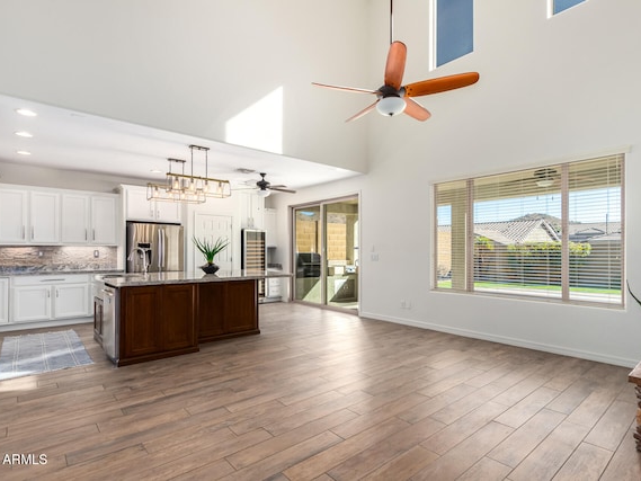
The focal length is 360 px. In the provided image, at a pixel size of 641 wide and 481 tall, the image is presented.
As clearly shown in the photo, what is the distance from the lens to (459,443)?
2.24 m

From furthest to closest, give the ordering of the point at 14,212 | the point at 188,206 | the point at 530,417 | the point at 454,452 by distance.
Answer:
the point at 188,206 → the point at 14,212 → the point at 530,417 → the point at 454,452

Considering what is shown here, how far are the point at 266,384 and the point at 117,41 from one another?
376 cm

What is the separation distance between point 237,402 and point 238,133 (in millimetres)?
3221

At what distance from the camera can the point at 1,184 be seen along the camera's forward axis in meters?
5.52

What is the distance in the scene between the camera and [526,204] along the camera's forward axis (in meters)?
4.53

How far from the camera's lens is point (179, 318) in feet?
14.1

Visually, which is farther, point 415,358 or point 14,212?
point 14,212

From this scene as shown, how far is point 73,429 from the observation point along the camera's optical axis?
2.47 meters

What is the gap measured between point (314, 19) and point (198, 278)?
435 centimetres

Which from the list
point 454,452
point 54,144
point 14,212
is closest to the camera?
point 454,452

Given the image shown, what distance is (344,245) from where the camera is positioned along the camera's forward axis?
734 centimetres

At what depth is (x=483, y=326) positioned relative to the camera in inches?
190

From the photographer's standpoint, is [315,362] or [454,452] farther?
[315,362]

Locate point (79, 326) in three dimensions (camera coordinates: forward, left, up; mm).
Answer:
(5884, 3903, -1386)

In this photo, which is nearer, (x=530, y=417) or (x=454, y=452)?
(x=454, y=452)

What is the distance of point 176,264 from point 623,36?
23.6 feet

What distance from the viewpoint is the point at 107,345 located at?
4114 mm

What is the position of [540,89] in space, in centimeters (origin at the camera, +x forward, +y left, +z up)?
(430, -267, 184)

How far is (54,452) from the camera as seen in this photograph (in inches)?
86.5

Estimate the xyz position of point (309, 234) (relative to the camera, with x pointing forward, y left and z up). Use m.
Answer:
(8.10, 0.25, 0.13)

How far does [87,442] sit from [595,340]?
476 centimetres

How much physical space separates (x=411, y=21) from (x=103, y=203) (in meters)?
6.05
